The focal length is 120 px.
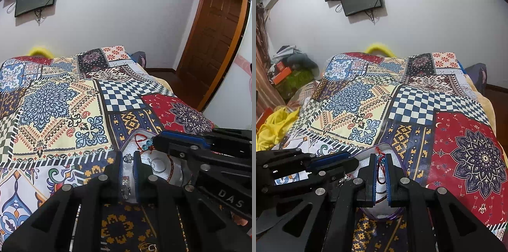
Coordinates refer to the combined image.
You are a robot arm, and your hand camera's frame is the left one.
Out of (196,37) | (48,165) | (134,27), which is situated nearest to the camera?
(48,165)

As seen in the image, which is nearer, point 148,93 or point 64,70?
point 148,93

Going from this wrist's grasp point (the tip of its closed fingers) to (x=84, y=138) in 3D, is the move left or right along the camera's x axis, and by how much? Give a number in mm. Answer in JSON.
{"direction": "left", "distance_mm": 67}

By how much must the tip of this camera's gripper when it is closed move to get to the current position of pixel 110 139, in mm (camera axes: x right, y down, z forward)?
(-28, -13, 56)

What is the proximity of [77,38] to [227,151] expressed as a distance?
134.7 cm

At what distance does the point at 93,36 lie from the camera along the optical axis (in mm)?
948

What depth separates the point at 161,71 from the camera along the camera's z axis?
1828 millimetres

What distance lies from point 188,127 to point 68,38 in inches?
50.10

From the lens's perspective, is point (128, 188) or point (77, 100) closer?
point (128, 188)

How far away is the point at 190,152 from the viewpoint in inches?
3.35

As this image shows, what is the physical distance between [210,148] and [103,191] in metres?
0.107

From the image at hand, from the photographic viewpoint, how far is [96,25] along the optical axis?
86.2cm

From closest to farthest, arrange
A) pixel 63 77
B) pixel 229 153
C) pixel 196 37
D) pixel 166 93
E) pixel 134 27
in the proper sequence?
1. pixel 229 153
2. pixel 166 93
3. pixel 63 77
4. pixel 134 27
5. pixel 196 37

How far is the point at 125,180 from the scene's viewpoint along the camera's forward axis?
0.121 m

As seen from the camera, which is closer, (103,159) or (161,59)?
(103,159)

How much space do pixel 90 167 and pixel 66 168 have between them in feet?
0.117

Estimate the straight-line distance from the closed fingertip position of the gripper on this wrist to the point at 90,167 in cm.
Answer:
6.3

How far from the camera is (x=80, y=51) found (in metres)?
1.017

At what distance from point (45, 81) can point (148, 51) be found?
150.2cm

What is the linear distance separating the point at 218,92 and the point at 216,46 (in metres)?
0.860

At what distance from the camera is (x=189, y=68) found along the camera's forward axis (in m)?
1.545

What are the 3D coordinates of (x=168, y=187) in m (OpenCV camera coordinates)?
(0.028, 0.041, 0.067)

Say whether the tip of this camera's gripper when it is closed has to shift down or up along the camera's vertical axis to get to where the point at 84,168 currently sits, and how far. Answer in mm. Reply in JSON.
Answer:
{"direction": "down", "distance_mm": 25}

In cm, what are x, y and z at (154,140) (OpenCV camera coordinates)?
(3.0, 1.5, 12.3)

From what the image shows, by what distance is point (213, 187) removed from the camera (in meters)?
0.051

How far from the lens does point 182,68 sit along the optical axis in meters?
1.676

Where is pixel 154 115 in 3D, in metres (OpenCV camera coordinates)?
(0.054, -0.019, 0.223)
